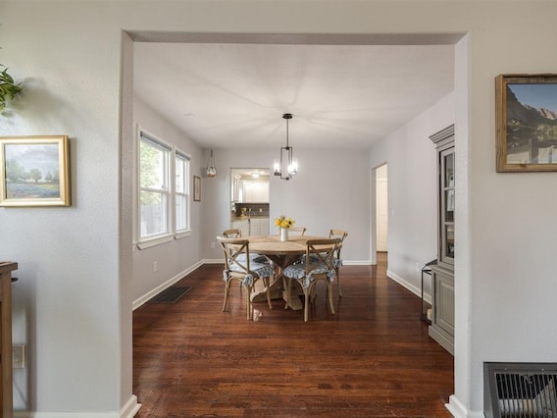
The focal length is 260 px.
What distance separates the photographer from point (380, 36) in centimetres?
149

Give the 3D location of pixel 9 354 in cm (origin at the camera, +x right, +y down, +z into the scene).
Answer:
(-140, 76, 142)

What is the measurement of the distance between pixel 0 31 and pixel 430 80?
325 cm

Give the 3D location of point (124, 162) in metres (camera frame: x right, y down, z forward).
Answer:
(-0.88, -0.27, 1.53)

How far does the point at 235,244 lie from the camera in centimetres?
291

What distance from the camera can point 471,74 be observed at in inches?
57.0

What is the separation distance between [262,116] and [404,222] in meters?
2.70

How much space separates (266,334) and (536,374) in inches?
76.0

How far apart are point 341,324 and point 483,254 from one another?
5.46 ft

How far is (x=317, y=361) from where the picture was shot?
2.07m

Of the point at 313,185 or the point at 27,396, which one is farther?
the point at 313,185

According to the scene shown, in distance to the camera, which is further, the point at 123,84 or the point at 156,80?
the point at 156,80

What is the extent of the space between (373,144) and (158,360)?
492 cm

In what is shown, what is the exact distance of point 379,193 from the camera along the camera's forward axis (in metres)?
7.33

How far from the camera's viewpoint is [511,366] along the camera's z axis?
1.44 m

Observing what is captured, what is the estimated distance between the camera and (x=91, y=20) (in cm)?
151

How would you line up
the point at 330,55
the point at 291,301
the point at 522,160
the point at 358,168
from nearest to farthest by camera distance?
the point at 522,160 < the point at 330,55 < the point at 291,301 < the point at 358,168

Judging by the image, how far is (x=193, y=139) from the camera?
198 inches

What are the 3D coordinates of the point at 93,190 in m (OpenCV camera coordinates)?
(-1.03, -0.10, 1.51)

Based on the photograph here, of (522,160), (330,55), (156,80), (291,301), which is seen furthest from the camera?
(291,301)

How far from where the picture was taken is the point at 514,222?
57.1 inches

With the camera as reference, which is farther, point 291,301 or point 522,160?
point 291,301

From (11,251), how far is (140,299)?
201 cm
